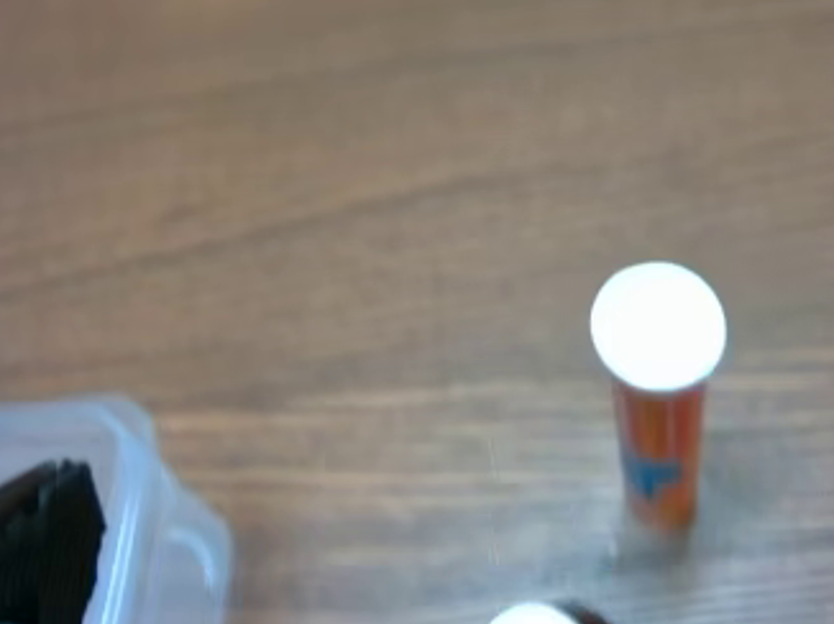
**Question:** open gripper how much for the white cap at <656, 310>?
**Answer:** 0.035 m.

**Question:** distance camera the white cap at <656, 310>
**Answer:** 0.222 m.

